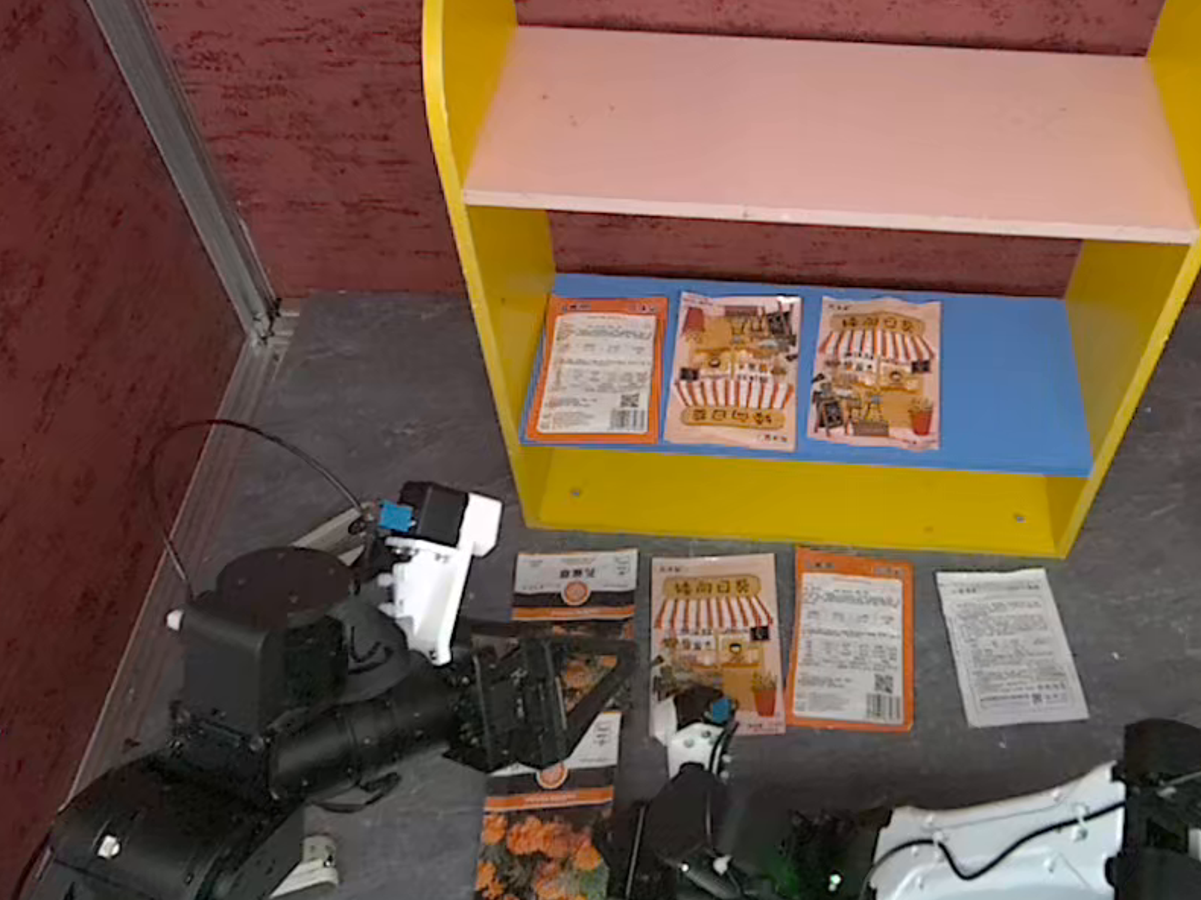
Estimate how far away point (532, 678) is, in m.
0.570
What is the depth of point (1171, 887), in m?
0.466
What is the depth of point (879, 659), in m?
0.965
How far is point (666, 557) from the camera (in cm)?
102.7
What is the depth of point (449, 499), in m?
0.585
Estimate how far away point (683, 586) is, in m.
1.008
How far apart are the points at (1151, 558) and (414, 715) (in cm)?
73.4
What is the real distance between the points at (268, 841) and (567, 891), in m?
0.404
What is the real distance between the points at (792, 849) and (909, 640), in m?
0.340
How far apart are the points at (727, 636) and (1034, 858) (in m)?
0.474
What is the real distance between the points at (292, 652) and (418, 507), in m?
0.115
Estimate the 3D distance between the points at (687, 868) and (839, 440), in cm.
40.2
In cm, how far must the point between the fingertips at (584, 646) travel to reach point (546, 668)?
10.1
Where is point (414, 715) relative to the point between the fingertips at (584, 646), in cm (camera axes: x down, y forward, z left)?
1.2, -10.4, 7.0
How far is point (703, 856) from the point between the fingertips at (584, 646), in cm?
13.8
